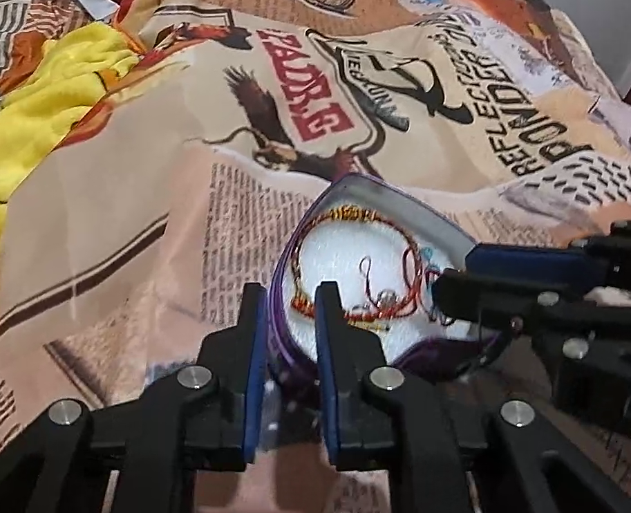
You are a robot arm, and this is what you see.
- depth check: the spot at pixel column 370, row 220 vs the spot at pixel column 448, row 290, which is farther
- the spot at pixel column 370, row 220
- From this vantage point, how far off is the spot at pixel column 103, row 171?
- ~8.4 inches
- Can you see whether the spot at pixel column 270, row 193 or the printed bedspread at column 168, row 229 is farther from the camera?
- the spot at pixel column 270, row 193
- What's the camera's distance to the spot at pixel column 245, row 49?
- ~10.8 inches
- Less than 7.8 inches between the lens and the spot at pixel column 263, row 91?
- no
